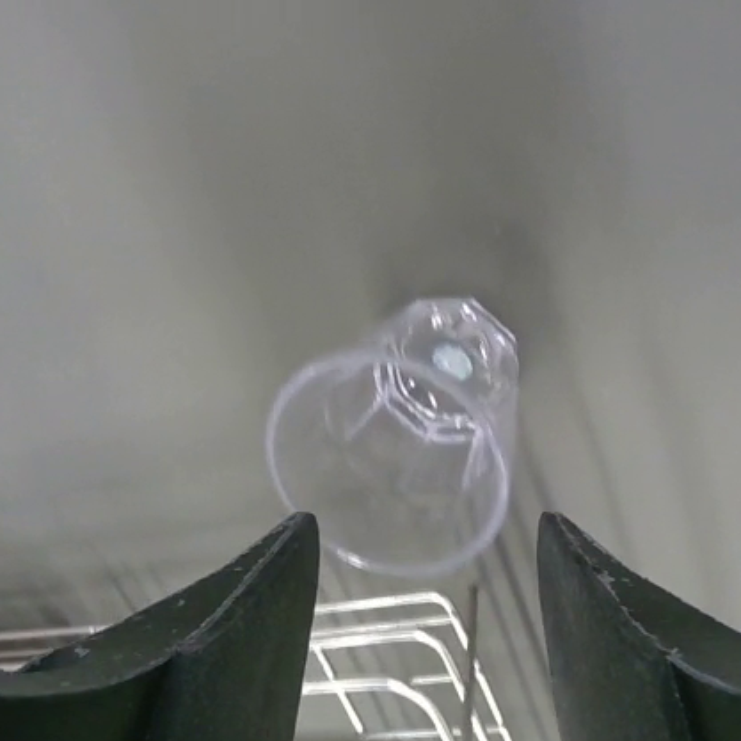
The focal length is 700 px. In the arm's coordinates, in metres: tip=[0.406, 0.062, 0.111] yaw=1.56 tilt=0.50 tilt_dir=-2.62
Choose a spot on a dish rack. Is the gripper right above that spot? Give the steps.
Dish rack: pixel (395, 679)
Where the gripper would land: (503, 381)
Gap right in the picture ≈ -0.043 m
Gap up in the picture ≈ -0.151 m
Picture right, in the arm's axes = (cos(yaw), sin(yaw)) = (cos(1.56), sin(1.56)) = (0.011, 1.000)
Picture up, in the arm's axes = (-sin(yaw), cos(yaw)) = (-1.000, 0.011)
Move = gap right * picture right + gap up * picture up = -0.043 * (0.011, 1.000) + (-0.151) * (-1.000, 0.011) = (0.151, -0.045) m
Goal = tip + move = (0.406, 0.062) + (0.151, -0.045) = (0.557, 0.017) m
Length of the move = sqrt(0.151^2 + (-0.045)^2) = 0.158 m
Lined up (within 0.02 m)? 0.158 >= 0.02, so no
